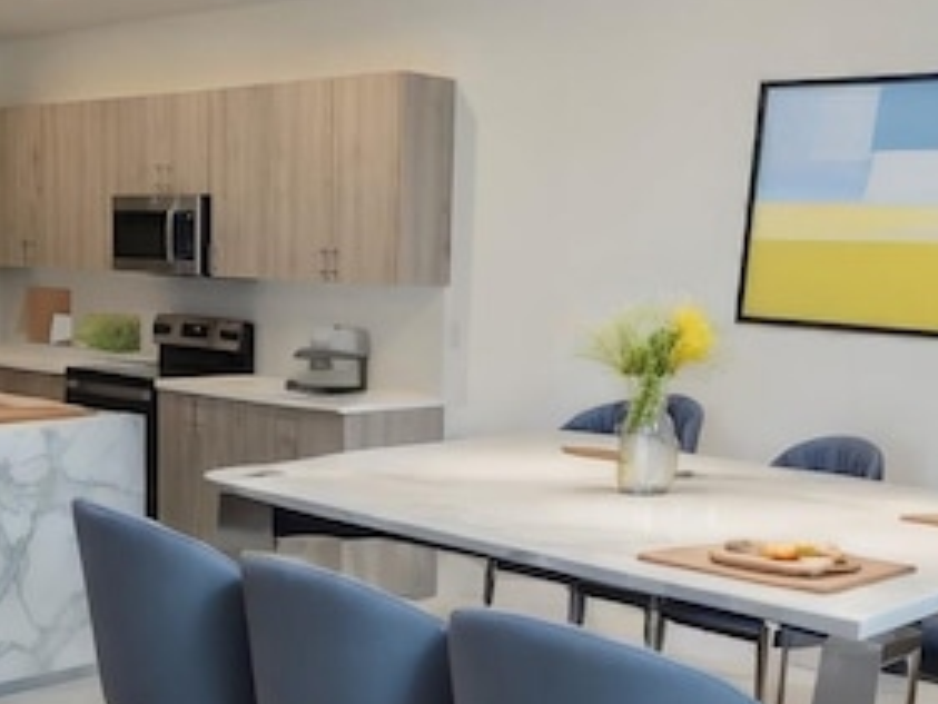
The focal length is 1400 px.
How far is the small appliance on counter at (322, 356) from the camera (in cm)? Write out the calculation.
Endpoints: (288, 369), (368, 369)
True span ≈ 35.1 cm
Span in pixels = 368 − 288 = 80 px
Depth = focal length × true span / span in pixels = 1400 × 35.1 / 80 = 614.2 cm
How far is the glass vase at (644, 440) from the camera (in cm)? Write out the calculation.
Endpoints: (661, 397), (661, 494)
True span ≈ 22.3 cm
Span in pixels = 494 − 397 = 97 px
Depth = focal length × true span / span in pixels = 1400 × 22.3 / 97 = 321.9 cm
